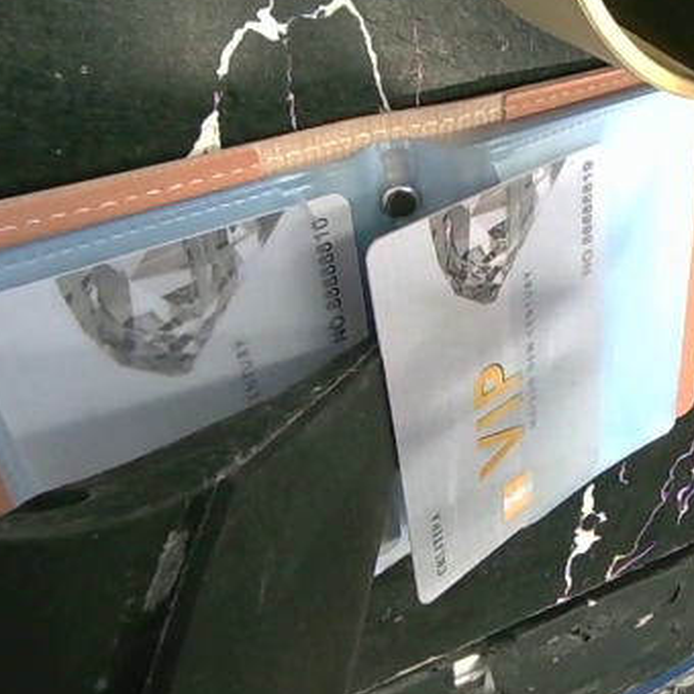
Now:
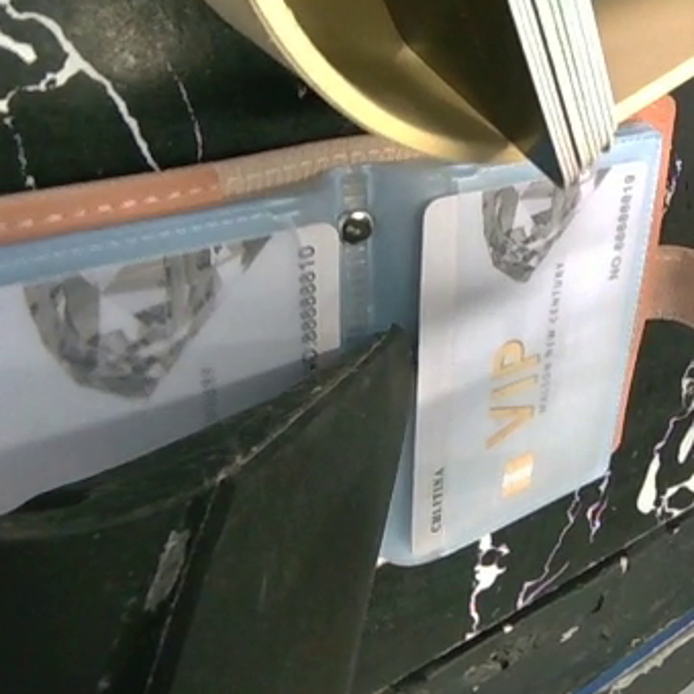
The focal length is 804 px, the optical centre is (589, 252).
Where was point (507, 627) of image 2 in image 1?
[591, 601]
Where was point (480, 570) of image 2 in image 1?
[579, 533]
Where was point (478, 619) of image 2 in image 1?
[571, 584]
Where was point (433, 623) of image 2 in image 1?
[532, 579]
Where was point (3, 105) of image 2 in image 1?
[284, 28]
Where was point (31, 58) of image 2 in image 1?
out of view
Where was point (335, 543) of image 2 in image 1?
on the gripper
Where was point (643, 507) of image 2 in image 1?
out of view
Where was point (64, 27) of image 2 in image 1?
out of view
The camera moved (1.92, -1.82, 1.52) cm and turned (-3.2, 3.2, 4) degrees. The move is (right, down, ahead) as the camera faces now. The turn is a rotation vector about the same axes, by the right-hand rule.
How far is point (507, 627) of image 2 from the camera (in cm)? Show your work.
In image 1: (591, 601)
Lens distortion: small
Corrected for the turn = (591, 601) rotated by (3.2, -3.2, -4) degrees = (569, 550)
Parallax in y = 550 − 627 = -77 px
Pixels from centre = 550 − 252 = 298 px
Depth = (focal length × move down − pixels from centre × move ahead) / parallax = (804 × (-1.82) − 298 × 1.52) / (-77) = (-1463.28 − 452.96) / (-77) = -1916.24 / (-77) = 24.9 cm
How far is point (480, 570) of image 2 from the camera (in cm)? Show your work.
In image 1: (579, 533)
Lens distortion: small
Corrected for the turn = (579, 533) rotated by (3.2, -3.2, -4) degrees = (552, 486)
Parallax in y = 486 − 570 = -84 px
Pixels from centre = 486 − 252 = 234 px
Depth = (focal length × move down − pixels from centre × move ahead) / parallax = (804 × (-1.82) − 234 × 1.52) / (-84) = (-1463.28 − 355.68) / (-84) = -1818.96 / (-84) = 21.7 cm
